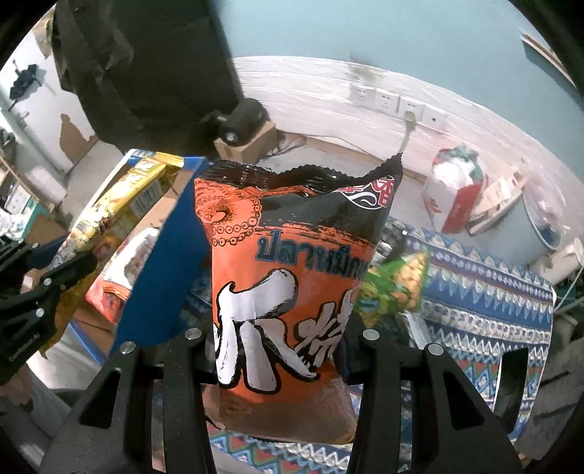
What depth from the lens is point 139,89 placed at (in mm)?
496

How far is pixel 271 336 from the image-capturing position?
0.215ft

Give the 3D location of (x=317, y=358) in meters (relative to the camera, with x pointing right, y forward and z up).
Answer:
(0.012, 0.070, -0.043)

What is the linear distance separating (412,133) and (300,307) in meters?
0.824

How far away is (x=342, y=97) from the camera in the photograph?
67.8 centimetres

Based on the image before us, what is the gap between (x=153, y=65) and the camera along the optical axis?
0.479m

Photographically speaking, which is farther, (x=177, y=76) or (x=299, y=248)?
(x=177, y=76)

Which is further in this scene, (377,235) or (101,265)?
(101,265)

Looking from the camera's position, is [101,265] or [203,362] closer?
[203,362]

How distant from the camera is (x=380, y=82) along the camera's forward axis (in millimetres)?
549

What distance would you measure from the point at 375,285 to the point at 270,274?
0.188 meters

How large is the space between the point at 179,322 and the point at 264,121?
90.2cm

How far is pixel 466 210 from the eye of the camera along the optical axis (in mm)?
530

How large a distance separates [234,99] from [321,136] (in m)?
0.423

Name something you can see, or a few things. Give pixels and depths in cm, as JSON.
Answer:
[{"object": "green snack packet", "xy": [396, 287], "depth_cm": 21.7}]

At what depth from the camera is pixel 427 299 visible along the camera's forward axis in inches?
10.28

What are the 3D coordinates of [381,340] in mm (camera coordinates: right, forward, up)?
(37, 72, -39)

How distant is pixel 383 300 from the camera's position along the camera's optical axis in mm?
210
